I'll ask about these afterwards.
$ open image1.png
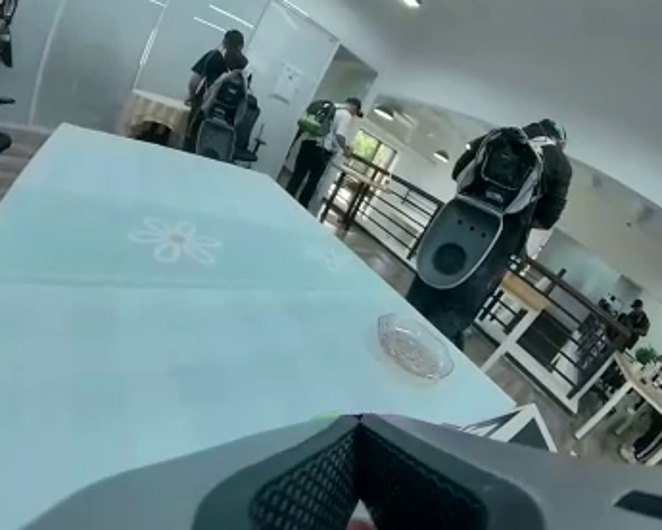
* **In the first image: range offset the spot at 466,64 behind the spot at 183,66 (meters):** 0.49
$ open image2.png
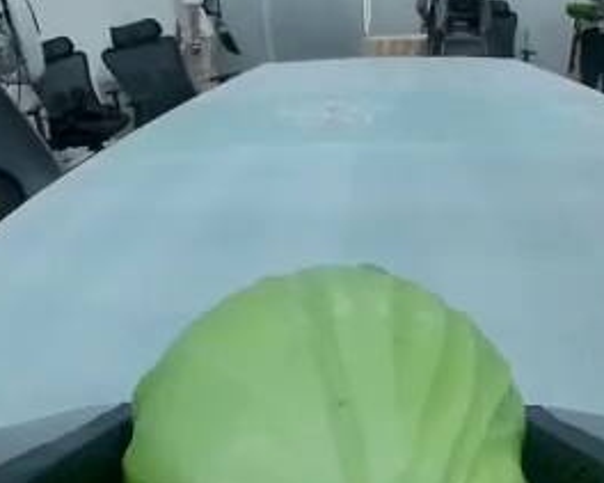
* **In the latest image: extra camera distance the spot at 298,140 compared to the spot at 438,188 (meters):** 0.12
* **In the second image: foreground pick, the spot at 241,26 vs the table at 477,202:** table at 477,202
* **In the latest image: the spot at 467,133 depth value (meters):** 0.32
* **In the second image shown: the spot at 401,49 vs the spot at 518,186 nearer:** spot at 518,186
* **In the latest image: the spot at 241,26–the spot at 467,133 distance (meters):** 3.63
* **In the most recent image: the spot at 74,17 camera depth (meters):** 2.30
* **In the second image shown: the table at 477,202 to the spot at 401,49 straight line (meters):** 2.61
